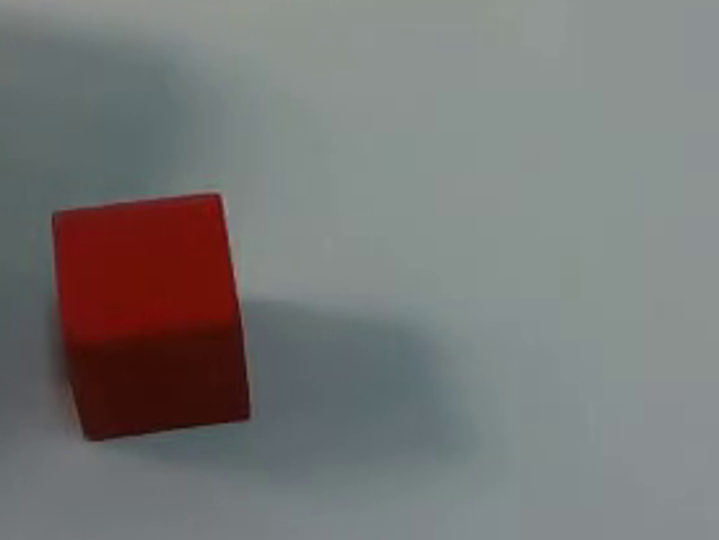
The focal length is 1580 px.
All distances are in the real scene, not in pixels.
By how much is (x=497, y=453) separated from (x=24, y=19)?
0.812 ft

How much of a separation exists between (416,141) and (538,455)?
13.0 centimetres

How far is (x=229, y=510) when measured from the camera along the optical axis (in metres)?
0.440

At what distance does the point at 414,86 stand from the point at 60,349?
15.8cm

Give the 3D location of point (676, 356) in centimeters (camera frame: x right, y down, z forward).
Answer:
(9.4, 2.6, 47.4)

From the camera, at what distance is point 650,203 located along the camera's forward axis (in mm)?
515

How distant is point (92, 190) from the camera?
0.520 m

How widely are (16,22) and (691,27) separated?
24.2 cm

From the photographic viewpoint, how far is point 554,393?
1.529ft

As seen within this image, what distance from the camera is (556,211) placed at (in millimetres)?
512

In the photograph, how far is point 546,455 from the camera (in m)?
0.452

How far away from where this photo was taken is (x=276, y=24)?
57.2cm

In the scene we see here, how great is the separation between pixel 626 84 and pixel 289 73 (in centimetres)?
11.7

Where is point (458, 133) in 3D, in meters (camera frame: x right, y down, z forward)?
(0.033, -0.046, 0.536)

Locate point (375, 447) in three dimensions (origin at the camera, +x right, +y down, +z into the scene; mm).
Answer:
(4, 51, 454)

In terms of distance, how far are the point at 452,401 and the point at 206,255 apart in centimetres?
8.7

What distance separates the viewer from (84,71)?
556 mm

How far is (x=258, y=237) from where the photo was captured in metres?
0.506
